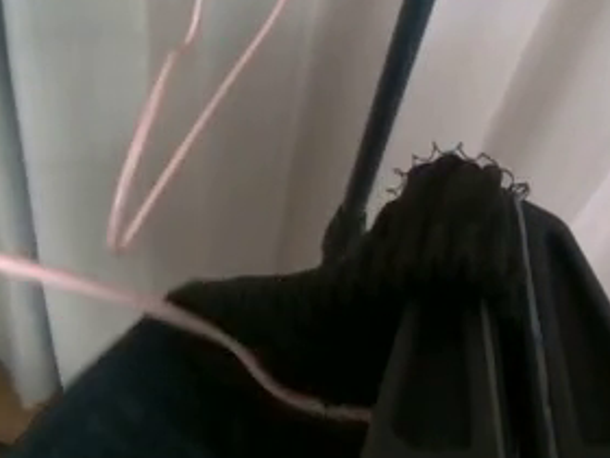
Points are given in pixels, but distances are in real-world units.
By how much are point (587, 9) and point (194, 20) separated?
36.3 cm

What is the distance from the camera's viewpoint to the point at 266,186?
0.867 meters

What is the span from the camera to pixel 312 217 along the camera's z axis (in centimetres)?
89.0

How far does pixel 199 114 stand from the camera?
2.663 feet

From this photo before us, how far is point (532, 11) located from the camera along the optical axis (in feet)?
2.070

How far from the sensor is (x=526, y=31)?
25.52 inches

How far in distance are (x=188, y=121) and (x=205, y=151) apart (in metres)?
0.041

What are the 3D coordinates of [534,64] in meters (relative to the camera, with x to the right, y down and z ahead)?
(0.226, -0.162, 0.671)

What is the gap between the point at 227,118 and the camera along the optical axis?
2.631 ft

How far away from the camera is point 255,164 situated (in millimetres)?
845

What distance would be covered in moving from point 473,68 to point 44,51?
1.403ft

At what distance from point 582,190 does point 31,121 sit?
61.9 cm

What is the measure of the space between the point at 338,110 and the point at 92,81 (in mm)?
247

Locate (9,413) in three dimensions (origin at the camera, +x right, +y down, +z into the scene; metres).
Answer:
(-0.472, 0.304, 1.248)

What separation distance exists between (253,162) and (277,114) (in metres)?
0.088

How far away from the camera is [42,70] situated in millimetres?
788

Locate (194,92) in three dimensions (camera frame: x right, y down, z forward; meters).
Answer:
(-0.112, -0.145, 0.800)

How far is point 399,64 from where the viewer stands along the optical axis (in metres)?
0.461
